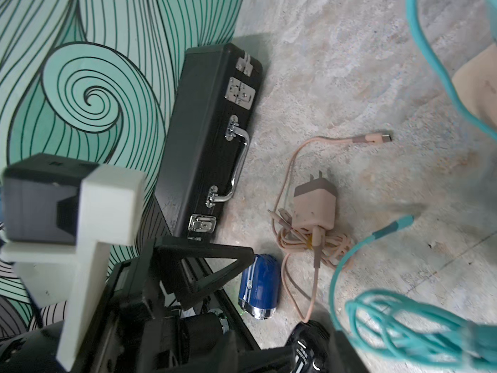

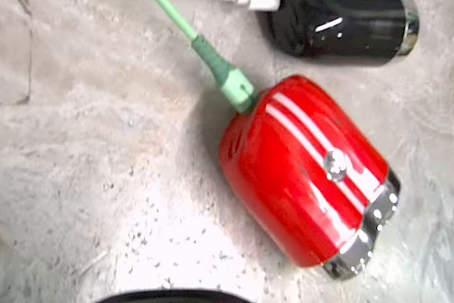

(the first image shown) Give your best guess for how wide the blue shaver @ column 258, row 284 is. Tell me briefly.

51 mm wide.

